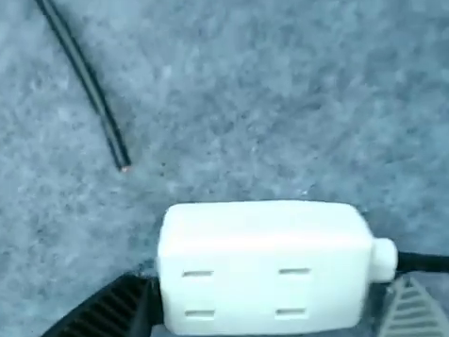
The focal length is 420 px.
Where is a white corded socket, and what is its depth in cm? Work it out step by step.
Pixel: (271, 267)
Opposite edges: (158, 270), (396, 264)
Size in the image = sqrt((396 - 158)^2 + (270 - 264)^2) = 238 px
True size ≈ 5.9 cm
Depth = focal length * true size / size in the image = 420 * 5.9 / 238 = 10.4 cm
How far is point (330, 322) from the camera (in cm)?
10.7
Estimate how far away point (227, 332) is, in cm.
11.1
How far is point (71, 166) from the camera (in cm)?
11.9
